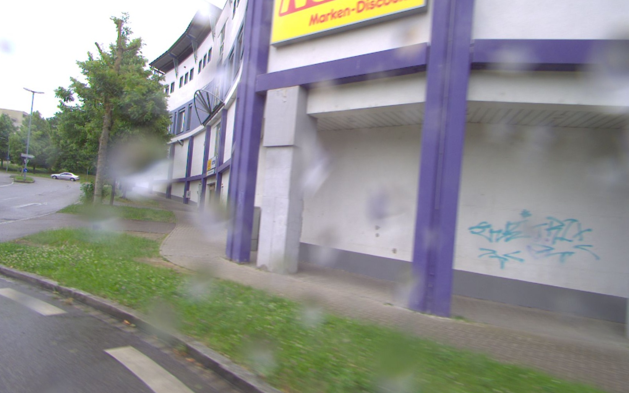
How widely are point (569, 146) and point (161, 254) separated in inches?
383

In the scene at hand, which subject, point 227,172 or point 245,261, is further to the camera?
point 227,172

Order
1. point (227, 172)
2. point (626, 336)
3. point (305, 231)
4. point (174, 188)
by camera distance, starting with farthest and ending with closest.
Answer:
point (174, 188)
point (227, 172)
point (305, 231)
point (626, 336)

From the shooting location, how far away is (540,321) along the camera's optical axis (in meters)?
6.68

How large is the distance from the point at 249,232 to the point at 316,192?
7.82ft

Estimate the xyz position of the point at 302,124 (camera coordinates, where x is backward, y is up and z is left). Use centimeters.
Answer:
(-862, 155, 26)

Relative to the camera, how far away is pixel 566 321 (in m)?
6.91

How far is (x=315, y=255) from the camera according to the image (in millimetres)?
10431

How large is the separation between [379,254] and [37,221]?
1437 centimetres

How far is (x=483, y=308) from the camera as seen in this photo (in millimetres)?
7181

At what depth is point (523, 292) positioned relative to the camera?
790 cm

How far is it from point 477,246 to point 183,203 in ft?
131

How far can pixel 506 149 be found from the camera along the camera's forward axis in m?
8.24

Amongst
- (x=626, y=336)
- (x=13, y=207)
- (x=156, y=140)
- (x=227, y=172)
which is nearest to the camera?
(x=626, y=336)

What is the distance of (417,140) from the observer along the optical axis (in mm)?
8983

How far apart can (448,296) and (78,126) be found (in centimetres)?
2331

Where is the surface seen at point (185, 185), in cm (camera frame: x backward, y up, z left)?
(-4250, 114, 1422)

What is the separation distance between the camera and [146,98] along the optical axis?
41.3 feet

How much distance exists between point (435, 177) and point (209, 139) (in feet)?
107

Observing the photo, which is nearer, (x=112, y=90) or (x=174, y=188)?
(x=112, y=90)

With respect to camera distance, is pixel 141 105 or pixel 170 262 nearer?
pixel 170 262

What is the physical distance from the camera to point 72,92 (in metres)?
11.2

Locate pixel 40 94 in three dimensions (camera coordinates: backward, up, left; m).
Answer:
(-46.88, 11.45, 32.29)
